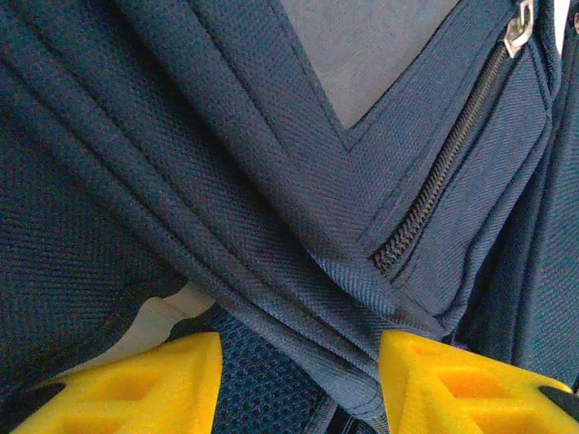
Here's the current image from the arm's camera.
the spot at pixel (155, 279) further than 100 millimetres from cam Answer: no
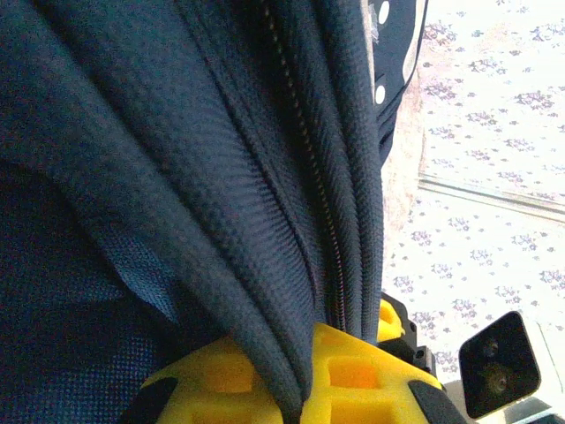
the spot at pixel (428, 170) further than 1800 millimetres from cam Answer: no
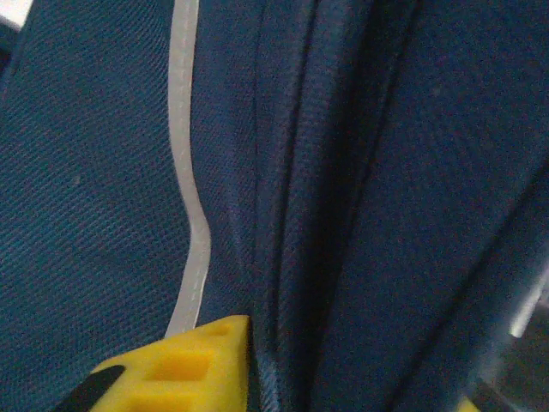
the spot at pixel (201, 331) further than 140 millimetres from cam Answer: no
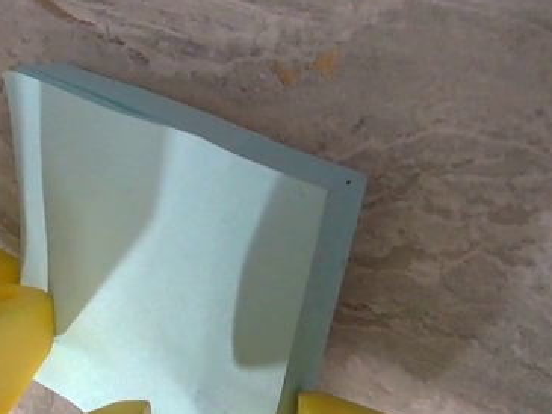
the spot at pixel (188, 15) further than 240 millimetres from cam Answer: no
